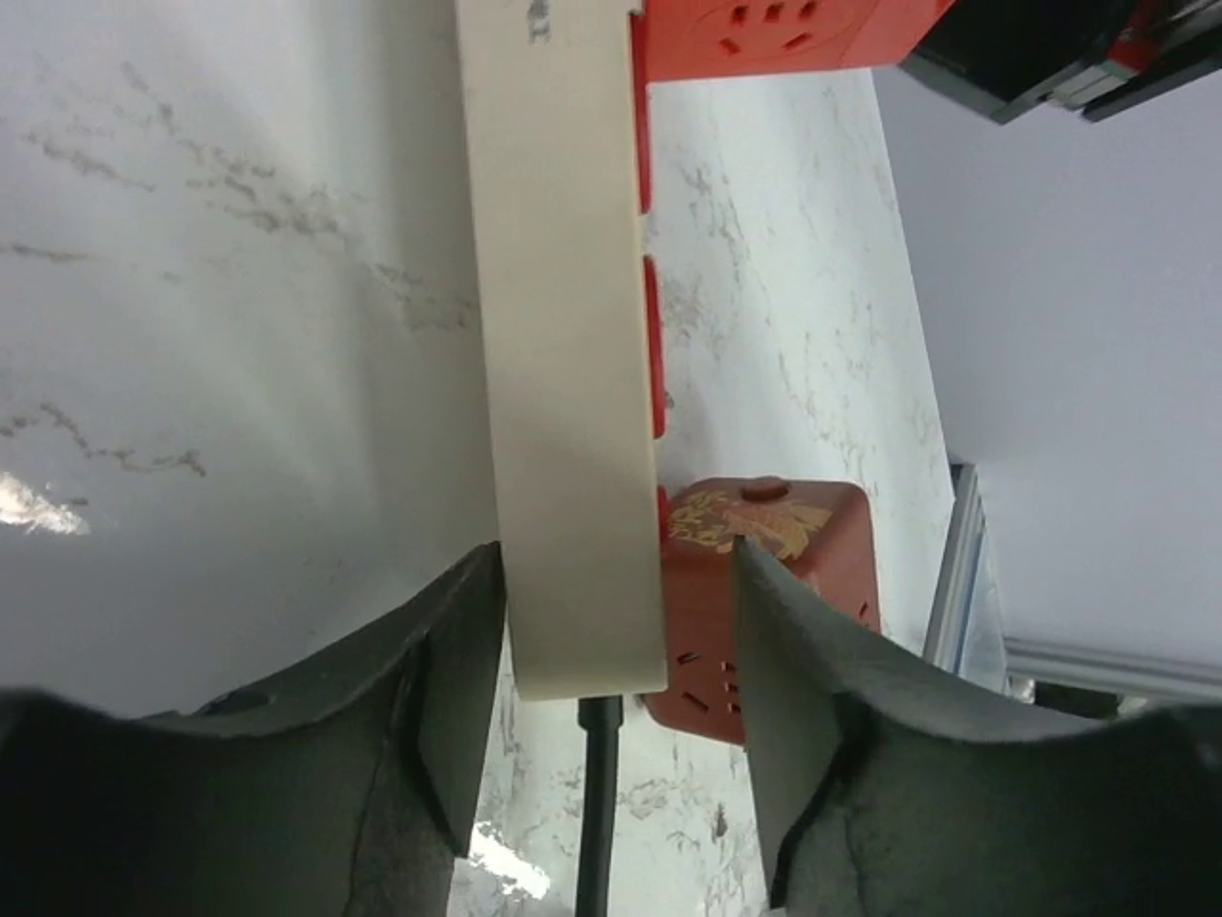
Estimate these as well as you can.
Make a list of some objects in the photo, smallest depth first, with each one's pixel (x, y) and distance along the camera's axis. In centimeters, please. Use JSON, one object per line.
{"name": "red box", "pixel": [680, 39], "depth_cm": 13.9}
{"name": "red box", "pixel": [821, 532], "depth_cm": 18.9}

